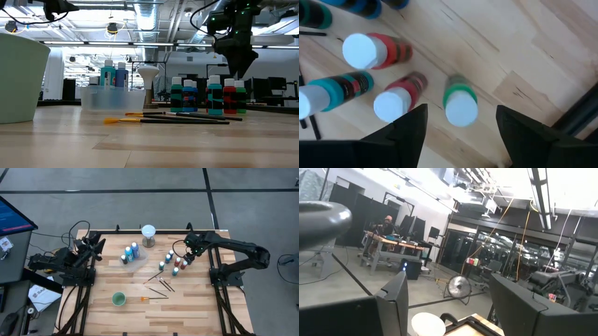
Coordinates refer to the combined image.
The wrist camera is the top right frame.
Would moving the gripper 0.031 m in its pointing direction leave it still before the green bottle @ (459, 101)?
No.

